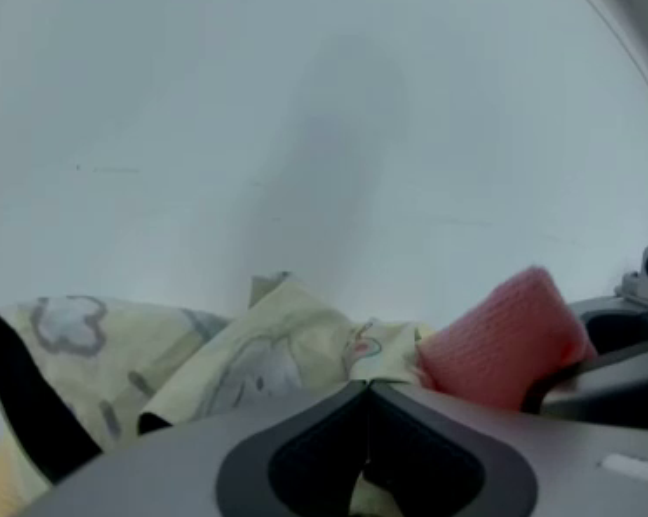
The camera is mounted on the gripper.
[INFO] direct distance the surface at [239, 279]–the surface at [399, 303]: 33 centimeters
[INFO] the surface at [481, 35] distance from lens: 45 centimeters
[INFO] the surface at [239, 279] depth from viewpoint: 47 centimeters
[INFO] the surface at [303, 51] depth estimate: 41 centimeters
